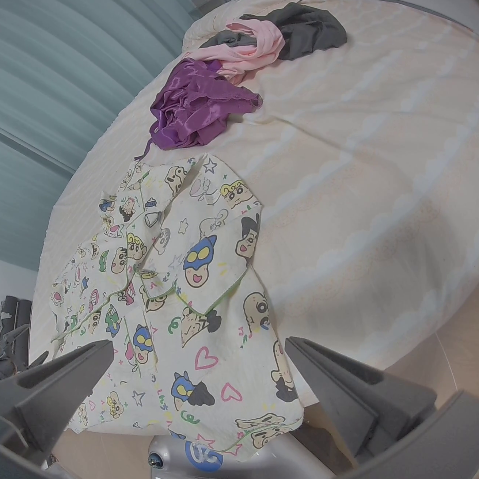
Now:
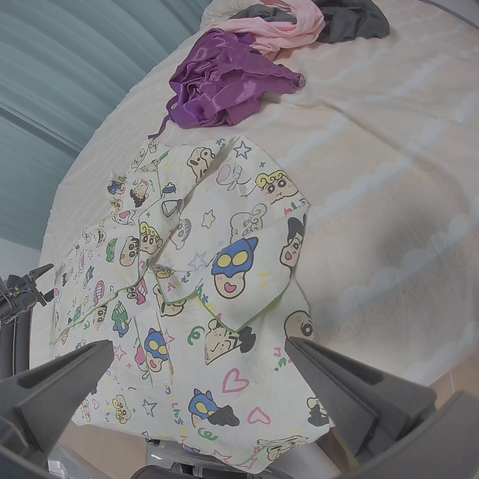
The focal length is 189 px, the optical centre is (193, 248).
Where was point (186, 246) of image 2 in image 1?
[167, 251]
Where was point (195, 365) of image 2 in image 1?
[174, 351]
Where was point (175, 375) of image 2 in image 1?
[159, 363]
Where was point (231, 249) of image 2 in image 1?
[197, 247]
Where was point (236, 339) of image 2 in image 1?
[204, 321]
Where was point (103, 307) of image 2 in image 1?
[98, 312]
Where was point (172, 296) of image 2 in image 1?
[154, 292]
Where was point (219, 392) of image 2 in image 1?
[192, 371]
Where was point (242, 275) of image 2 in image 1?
[205, 266]
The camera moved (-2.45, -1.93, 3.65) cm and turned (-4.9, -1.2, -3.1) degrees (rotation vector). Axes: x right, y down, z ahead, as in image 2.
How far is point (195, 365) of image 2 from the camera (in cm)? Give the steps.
Match in image 1: (174, 351)
Lens distortion: too large to triangulate
Estimated depth ≈ 17.0 cm
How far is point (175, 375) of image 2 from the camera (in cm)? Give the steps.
Match in image 1: (159, 363)
Lens distortion: too large to triangulate
Estimated depth ≈ 18.0 cm
